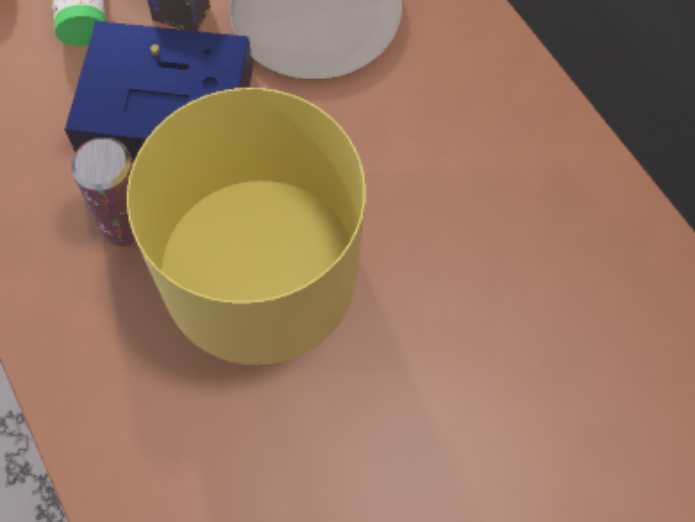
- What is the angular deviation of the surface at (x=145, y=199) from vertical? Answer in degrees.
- 1 degree
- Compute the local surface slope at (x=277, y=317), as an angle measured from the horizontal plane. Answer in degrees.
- 89 degrees
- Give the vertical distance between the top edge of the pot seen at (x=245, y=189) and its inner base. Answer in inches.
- 7 inches
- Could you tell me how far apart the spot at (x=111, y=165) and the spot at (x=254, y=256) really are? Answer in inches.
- 7 inches
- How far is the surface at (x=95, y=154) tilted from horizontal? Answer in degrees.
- 0 degrees
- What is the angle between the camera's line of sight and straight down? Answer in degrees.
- 22 degrees
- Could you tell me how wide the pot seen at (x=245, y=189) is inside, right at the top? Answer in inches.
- 8 inches
